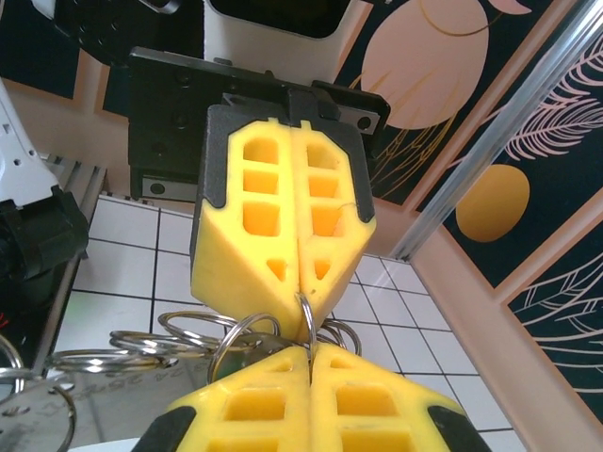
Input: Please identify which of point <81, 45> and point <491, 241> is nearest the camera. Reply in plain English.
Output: That would be point <81, 45>.
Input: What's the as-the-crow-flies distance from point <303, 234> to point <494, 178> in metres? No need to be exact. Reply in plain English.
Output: Around 0.84 meters, point to point.
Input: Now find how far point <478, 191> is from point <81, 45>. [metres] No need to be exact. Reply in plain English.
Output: The distance is about 0.83 meters.
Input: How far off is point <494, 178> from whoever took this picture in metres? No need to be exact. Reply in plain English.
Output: The camera is 0.82 meters from point <494, 178>.
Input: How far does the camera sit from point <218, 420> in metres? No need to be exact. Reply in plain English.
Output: 0.06 meters from the camera.
